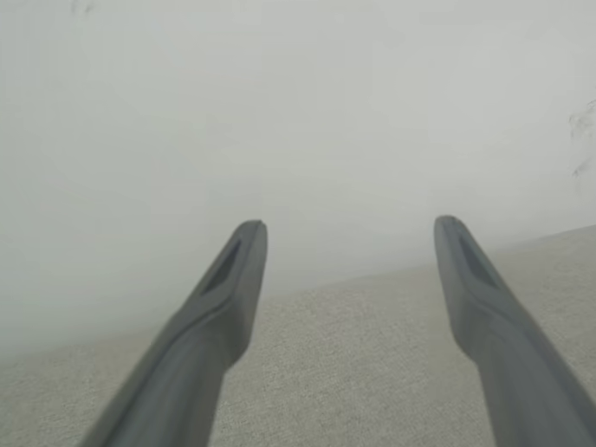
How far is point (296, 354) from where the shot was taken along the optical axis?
0.326 m

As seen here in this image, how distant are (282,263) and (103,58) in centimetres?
31.0

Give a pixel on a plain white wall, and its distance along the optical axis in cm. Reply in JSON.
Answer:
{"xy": [251, 31], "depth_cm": 46.8}

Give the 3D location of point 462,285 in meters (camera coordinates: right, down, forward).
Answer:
(0.032, 0.012, 0.079)

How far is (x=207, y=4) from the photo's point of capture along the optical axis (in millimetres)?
447

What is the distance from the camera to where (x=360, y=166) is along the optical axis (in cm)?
56.7

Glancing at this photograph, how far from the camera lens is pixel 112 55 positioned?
442 mm

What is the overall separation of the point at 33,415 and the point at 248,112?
339mm

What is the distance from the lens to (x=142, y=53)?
1.470 feet

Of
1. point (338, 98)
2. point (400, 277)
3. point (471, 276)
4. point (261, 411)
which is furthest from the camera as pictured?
point (338, 98)

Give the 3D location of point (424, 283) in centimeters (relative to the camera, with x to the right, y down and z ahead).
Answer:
(12.6, 6.0, 41.1)

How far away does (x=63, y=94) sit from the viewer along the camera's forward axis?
1.456 feet

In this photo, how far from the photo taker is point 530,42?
1.891ft

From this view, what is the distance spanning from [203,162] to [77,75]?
145 mm

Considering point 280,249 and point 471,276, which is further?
point 280,249

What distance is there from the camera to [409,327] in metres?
0.343

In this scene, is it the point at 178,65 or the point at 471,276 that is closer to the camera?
the point at 471,276

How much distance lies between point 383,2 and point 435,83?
13.0 cm
